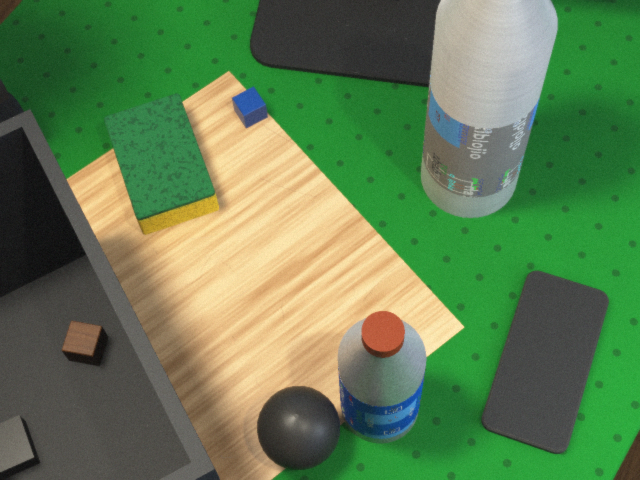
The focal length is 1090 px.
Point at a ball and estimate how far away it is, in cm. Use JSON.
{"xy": [298, 428], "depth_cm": 83.6}
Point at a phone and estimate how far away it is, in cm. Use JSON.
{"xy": [545, 362], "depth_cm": 91.2}
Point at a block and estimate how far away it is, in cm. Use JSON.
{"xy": [85, 343], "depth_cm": 91.0}
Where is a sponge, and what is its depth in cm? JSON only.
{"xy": [161, 164], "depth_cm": 97.4}
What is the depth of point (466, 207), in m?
0.964
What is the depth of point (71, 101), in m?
1.050
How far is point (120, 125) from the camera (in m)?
0.994
